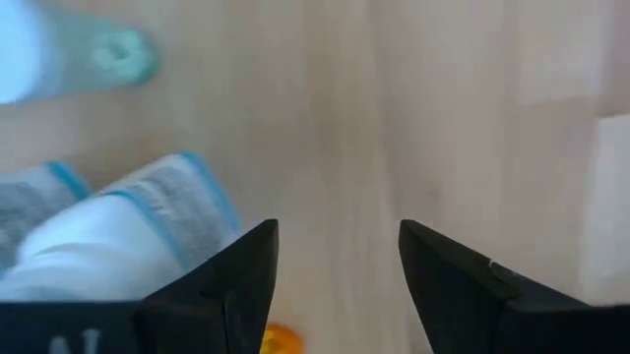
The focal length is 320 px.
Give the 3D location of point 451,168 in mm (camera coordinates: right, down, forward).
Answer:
(81, -5, 191)

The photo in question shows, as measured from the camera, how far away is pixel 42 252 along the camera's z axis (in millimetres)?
76

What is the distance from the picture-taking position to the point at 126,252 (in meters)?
0.080

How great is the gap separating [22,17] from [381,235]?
143mm

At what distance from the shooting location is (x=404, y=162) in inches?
7.48

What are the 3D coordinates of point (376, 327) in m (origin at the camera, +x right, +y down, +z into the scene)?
(0.033, 0.082, 0.174)

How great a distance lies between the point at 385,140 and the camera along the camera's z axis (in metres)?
0.186

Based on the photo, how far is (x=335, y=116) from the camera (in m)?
0.137

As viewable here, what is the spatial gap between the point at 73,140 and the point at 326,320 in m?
0.149

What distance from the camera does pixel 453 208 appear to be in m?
0.200

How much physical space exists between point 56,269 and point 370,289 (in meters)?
0.133

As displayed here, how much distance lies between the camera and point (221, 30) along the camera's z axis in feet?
0.412

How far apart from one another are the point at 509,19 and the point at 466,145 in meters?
0.068

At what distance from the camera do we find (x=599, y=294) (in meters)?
0.222

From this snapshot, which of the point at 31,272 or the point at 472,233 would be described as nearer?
the point at 31,272

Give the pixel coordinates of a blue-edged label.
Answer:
(181, 205)

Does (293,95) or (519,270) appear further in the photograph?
(519,270)

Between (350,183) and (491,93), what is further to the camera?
(491,93)
